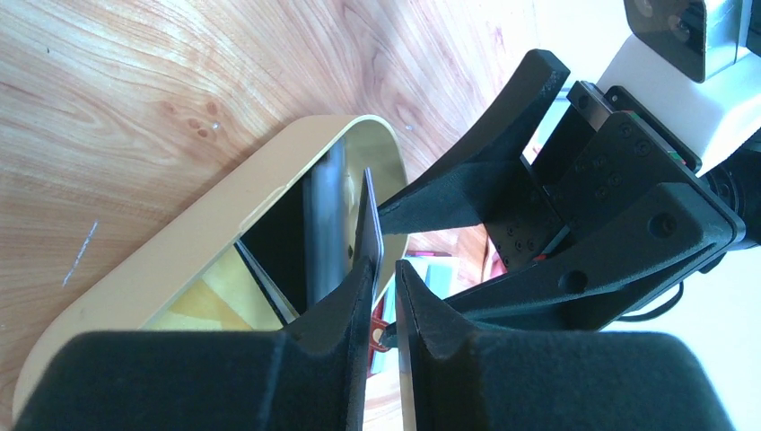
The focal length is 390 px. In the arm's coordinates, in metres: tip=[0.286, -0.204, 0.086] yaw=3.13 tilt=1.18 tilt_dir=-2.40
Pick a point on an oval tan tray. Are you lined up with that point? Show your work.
Oval tan tray: pixel (125, 303)
Spot straight below the gripper: (261, 243)
Error right in the picture: about -0.069 m
Error up in the picture: about -0.002 m
Picture right, in the arm's axes = (cos(yaw), sin(yaw)) = (cos(3.13), sin(3.13)) = (-1.000, 0.012)
Picture up, in the arm's axes = (-sin(yaw), cos(yaw)) = (-0.012, -1.000)
Move = error right * picture right + error up * picture up = -0.069 * (-1.000, 0.012) + (-0.002) * (-0.012, -1.000) = (0.069, 0.001) m
Goal = tip + move = (0.286, -0.204) + (0.069, 0.001) = (0.355, -0.203) m
Length of the move = sqrt(0.069^2 + 0.001^2) = 0.069 m
Lined up (within 0.02 m)? 0.069 >= 0.02, so no
